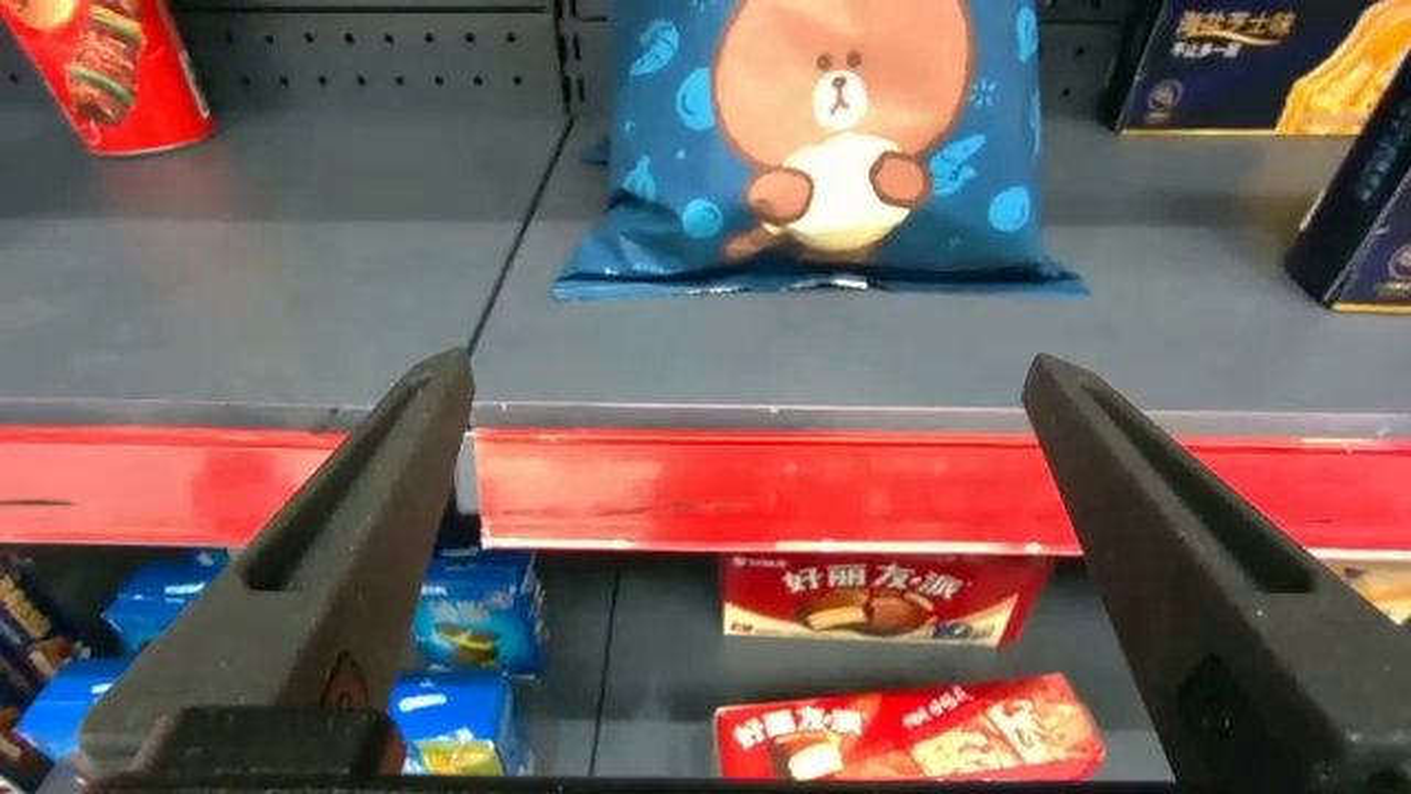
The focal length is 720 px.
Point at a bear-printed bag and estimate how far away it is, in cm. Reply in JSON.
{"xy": [816, 133], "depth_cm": 24.3}
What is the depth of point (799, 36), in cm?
23.5
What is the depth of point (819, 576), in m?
0.577
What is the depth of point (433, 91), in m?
0.460
